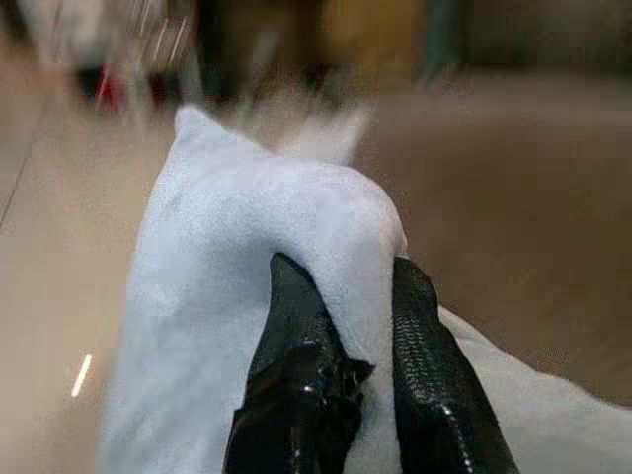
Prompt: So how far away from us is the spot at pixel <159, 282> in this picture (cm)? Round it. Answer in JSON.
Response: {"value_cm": 12}

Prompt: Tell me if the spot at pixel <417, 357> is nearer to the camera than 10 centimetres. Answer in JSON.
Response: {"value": true}

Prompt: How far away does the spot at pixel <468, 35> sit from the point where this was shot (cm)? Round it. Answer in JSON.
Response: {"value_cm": 96}

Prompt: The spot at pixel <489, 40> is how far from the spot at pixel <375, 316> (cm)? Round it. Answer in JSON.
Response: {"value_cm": 105}

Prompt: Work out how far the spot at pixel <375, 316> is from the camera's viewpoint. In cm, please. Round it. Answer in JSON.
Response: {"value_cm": 6}

